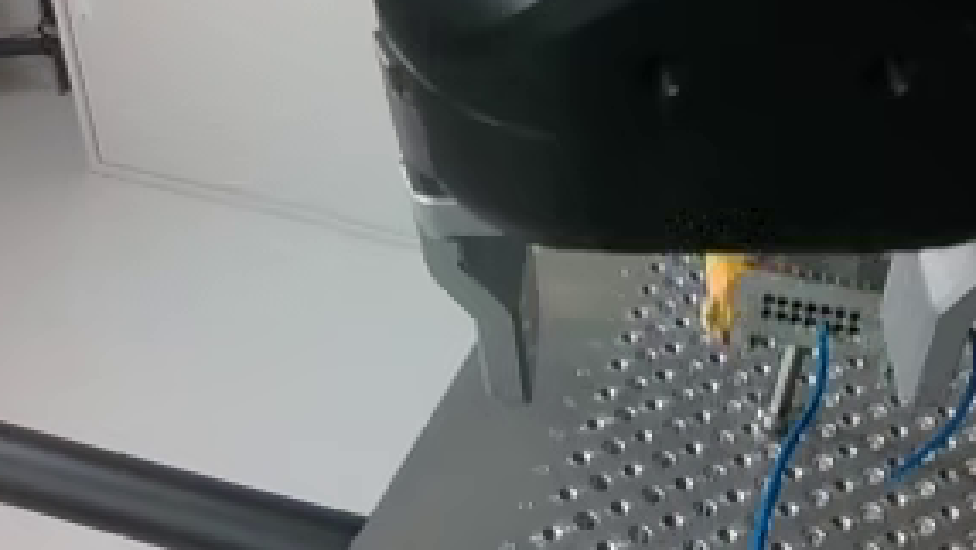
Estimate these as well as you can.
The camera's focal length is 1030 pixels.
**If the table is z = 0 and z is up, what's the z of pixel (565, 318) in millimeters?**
It's 0 mm up.

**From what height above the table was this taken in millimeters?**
The camera is at 281 mm.

